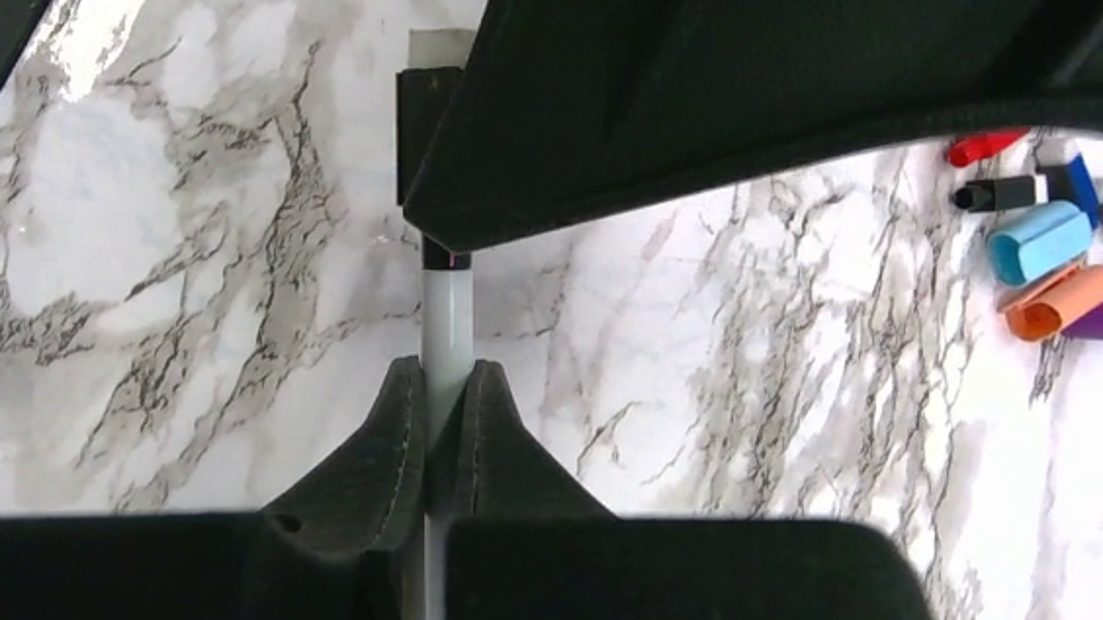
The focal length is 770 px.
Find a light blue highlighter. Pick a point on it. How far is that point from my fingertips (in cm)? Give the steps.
Where the fingertips would meet: pixel (454, 379), depth ≈ 14.9 cm
Light blue highlighter: pixel (1049, 235), depth ≈ 29.2 cm
Ahead = object depth - fingertip depth = 29.2 - 14.9 = 14.3 cm
Right of the fingertips ≈ 22.2 cm
Down from the fingertips ≈ -3.6 cm
Total distance = √(ahead² + right² + down²) = √(14.3² + 22.2² + (-3.6)²) = 26.7 cm
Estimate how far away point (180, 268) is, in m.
0.200
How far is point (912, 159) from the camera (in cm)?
29.0
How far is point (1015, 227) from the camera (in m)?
0.297
